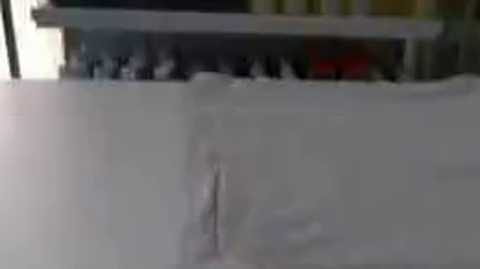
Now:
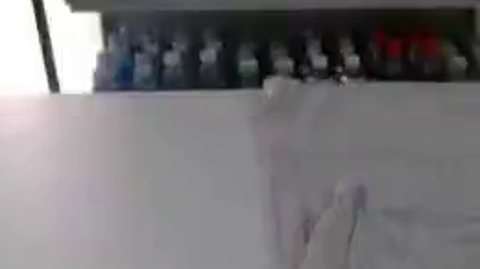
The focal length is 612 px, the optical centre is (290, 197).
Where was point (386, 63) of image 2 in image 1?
hidden
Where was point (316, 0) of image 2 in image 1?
[261, 26]
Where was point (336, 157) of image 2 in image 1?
[243, 125]
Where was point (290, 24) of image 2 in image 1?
[237, 48]
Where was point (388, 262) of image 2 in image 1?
[265, 183]
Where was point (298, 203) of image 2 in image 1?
[210, 151]
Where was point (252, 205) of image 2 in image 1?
[177, 151]
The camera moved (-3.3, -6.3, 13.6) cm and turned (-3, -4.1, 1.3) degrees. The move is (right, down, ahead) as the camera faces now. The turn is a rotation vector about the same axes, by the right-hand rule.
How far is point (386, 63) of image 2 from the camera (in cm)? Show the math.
Match in image 1: hidden, so can't triangulate
Depth by eye ≈ 124.0 cm
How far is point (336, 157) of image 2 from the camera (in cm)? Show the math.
Match in image 1: (243, 125)
Lens distortion: small
Without the rotation = (243, 125) rotated by (3, 4.1, -1.3) degrees = (285, 93)
Disparity in y = 93 − 157 = -64 px
Pixels from centre = 93 − 197 = -104 px
Depth = (focal length × move down − pixels from centre × move ahead) / disparity = (612 × (-6.3) − (-104) × 13.6) / (-64) = (-3855.6 − (-1414.4)) / (-64) = -2441.2 / (-64) = 38.1 cm
